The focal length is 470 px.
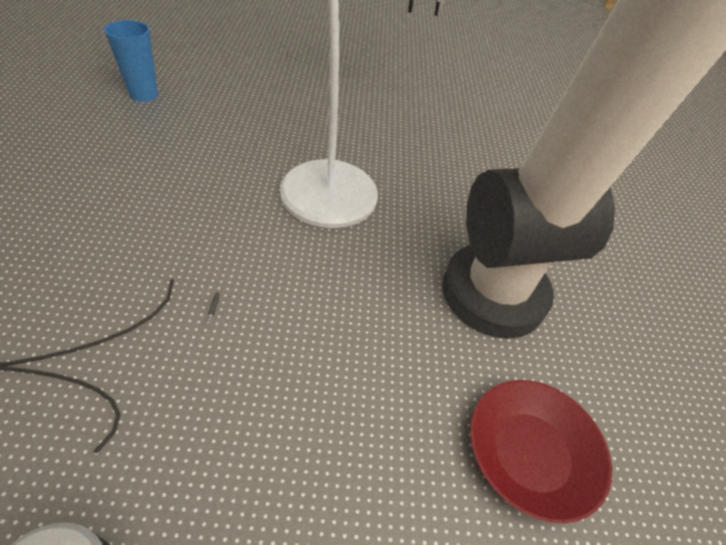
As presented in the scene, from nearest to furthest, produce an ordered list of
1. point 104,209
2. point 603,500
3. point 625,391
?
point 603,500, point 625,391, point 104,209

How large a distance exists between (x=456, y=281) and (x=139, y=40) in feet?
2.057

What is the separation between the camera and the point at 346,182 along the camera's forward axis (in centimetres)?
71.4

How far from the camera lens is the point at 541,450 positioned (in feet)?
1.603

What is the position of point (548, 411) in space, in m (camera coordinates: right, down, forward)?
(0.204, 0.153, 0.512)

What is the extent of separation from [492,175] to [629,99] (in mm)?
155

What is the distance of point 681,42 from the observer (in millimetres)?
305

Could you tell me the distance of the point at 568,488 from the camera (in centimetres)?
46.4

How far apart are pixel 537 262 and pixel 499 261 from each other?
47mm

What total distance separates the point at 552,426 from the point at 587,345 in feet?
0.444

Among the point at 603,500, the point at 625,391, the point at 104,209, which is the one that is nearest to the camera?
the point at 603,500

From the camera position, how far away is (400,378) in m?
0.528

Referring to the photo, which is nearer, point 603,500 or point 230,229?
point 603,500

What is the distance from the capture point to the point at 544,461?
481 mm

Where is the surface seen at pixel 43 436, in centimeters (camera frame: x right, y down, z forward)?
(-30.6, 15.7, 44.5)

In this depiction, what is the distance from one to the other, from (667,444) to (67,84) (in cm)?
105.9

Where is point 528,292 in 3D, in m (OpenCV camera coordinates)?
(0.200, 0.024, 0.561)

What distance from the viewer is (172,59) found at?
0.927m

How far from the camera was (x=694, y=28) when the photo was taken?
0.297 m

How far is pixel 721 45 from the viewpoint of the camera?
30.9 centimetres

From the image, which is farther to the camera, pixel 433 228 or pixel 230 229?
pixel 433 228

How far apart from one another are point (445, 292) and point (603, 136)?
28.0 centimetres
